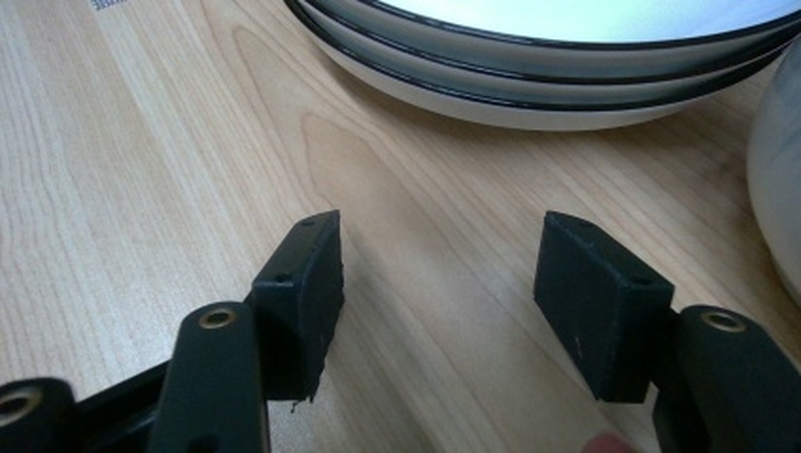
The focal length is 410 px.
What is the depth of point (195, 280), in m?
0.109
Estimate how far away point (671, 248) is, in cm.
11.3
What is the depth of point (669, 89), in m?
0.095
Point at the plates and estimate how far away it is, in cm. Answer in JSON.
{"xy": [548, 65], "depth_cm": 9.0}
